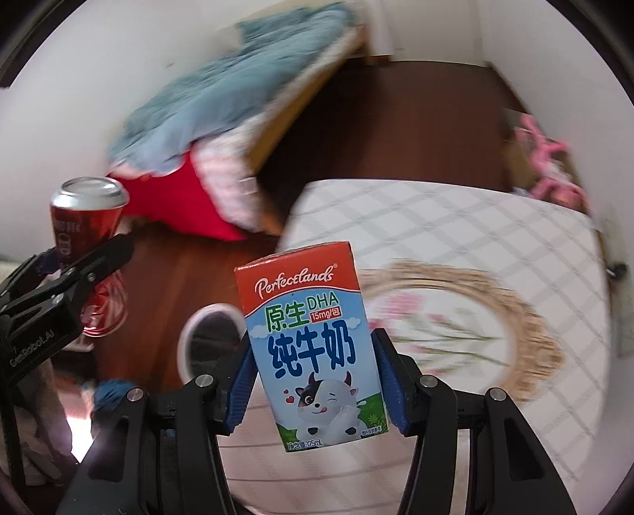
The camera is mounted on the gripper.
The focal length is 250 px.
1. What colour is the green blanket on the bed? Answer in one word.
Blue
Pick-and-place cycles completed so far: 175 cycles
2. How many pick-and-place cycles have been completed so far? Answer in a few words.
175 cycles
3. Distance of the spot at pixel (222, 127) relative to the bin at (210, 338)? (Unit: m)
roughly 0.613 meters
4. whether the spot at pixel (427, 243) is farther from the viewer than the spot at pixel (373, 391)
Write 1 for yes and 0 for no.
1
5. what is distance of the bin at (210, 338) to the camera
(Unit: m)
roughly 0.636 meters
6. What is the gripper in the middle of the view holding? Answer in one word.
Carton
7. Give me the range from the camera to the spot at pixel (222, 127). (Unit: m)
roughly 0.613 meters
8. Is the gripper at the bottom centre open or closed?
It is partly open, with its jaws closed around an item.
